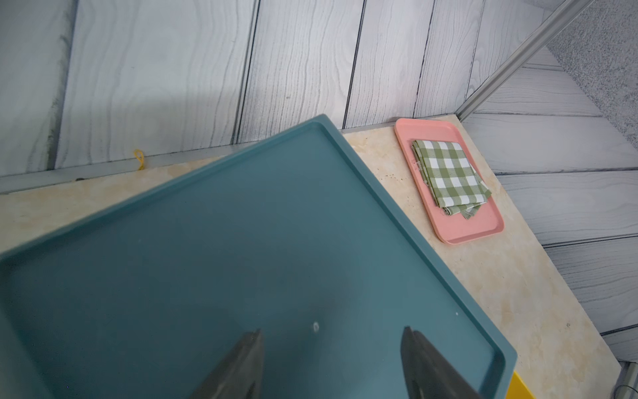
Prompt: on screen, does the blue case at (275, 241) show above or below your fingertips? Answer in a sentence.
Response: The blue case at (275, 241) appears above the fingertips in the picture.

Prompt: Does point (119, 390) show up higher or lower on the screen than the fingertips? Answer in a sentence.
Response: Point (119, 390) is lower in the 2D image.

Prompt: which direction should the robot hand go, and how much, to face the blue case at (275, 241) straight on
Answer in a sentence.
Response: Depth aside, aligning with the blue case needs a move of 2.8 centimeters to the left and 1.7 centimeters up.

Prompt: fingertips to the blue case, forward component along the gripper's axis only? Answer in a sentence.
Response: Measured along the approach axis, the fingertips are short of the blue case by 4.2 centimeters.

